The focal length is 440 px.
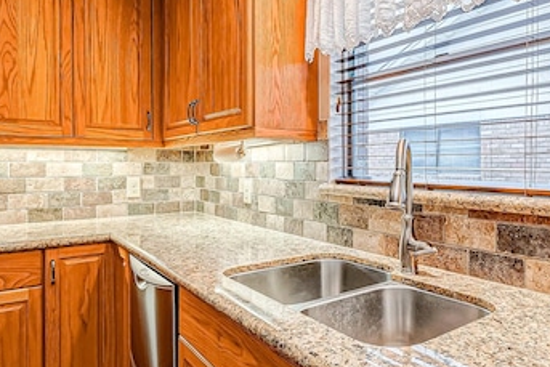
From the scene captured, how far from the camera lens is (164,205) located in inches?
114

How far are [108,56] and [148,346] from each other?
1.54 metres

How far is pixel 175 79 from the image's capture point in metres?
2.36

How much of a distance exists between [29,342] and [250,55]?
1.53 metres

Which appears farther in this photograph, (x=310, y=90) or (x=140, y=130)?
(x=140, y=130)

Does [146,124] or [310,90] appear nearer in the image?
[310,90]

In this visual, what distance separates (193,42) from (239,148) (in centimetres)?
54

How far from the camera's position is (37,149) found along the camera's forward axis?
2.52 metres

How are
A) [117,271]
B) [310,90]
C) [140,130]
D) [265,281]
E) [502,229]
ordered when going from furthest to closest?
[140,130], [117,271], [310,90], [265,281], [502,229]

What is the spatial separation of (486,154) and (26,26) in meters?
2.16

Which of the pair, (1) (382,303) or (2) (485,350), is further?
(1) (382,303)

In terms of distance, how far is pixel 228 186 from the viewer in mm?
2541

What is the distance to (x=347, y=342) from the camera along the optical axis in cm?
82

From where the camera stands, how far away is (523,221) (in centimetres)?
105

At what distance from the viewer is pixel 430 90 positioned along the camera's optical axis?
1.38 metres

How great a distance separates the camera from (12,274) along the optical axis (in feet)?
6.57

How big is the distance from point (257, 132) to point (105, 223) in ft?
4.27

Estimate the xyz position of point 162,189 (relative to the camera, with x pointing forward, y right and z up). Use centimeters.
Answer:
(288, -68, -3)

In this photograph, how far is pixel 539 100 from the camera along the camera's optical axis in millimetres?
1061

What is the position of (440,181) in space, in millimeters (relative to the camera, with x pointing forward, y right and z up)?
(1341, 534, 6)

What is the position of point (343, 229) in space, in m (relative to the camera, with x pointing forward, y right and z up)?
(1.65, 0.27, -0.17)

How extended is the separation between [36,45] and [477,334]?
7.59 ft

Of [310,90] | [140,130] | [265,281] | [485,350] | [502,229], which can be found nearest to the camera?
[485,350]
